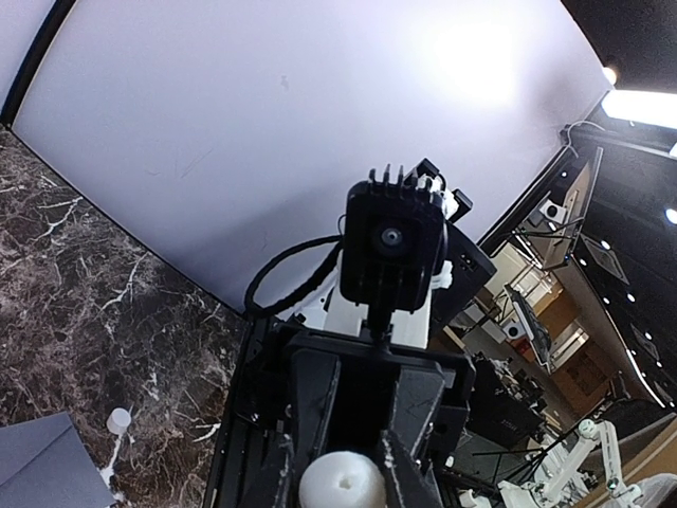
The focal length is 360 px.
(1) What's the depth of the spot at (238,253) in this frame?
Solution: 71.2 centimeters.
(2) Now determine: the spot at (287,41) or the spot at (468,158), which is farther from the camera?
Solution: The spot at (468,158).
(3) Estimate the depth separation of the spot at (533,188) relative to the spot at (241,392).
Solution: 15.0 centimeters.
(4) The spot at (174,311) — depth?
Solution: 55.4 centimeters.
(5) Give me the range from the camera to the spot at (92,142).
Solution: 61.0 centimeters.
